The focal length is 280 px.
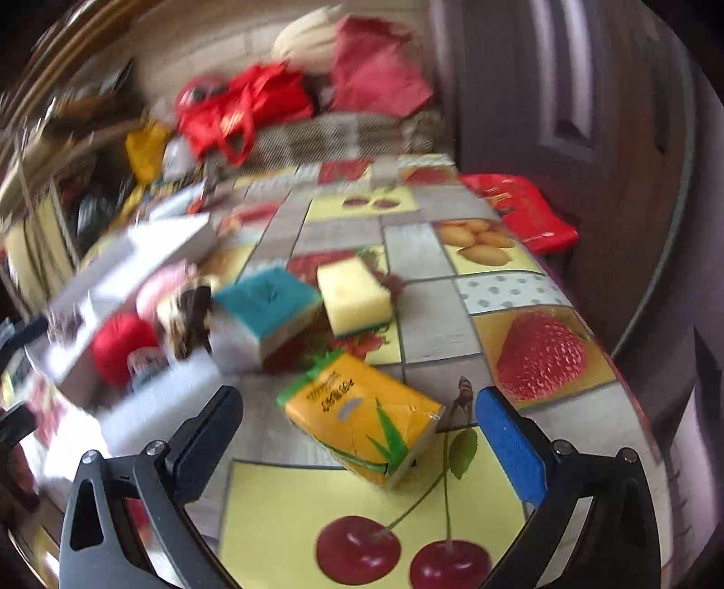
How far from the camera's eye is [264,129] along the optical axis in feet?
2.092

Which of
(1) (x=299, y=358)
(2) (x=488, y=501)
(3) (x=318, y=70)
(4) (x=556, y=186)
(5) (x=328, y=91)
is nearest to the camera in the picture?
(2) (x=488, y=501)

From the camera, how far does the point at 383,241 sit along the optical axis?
0.302m

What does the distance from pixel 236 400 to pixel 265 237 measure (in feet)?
0.964

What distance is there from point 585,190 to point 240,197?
721 mm

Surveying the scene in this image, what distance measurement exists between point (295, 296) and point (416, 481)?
0.139 meters

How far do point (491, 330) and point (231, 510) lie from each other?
0.206 metres

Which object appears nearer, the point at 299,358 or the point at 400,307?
the point at 299,358

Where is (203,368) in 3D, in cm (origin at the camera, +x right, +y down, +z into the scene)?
(-9.0, 3.6, 14.1)

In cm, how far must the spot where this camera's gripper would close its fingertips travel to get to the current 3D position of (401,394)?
2.1

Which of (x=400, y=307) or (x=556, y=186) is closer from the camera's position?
(x=400, y=307)

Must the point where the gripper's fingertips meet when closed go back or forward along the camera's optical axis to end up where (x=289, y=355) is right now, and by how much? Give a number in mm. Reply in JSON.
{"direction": "forward", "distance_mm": 65}

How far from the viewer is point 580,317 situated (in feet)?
0.612

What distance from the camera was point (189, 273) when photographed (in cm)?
23.7

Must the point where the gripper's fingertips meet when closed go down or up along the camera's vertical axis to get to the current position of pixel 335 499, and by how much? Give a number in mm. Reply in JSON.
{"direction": "down", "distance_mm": 62}

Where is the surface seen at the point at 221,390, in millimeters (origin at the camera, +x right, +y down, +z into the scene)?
(-53, 32, 94)

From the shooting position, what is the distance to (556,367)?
153 mm

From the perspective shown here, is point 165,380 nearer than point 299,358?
Yes

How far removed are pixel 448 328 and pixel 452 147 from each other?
0.664 meters

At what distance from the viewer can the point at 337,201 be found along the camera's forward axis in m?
0.414

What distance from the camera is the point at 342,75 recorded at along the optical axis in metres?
0.541

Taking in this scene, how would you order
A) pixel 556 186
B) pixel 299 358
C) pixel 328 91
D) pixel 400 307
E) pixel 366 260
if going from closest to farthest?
pixel 299 358, pixel 400 307, pixel 366 260, pixel 556 186, pixel 328 91

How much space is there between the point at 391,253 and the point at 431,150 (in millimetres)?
514

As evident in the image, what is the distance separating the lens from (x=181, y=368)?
141 mm

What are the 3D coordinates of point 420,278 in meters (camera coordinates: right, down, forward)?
(0.054, -0.024, 0.243)

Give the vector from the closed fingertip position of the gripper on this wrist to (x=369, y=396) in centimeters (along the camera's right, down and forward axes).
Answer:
(0.4, 0.8, 0.5)

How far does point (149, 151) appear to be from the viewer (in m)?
0.694
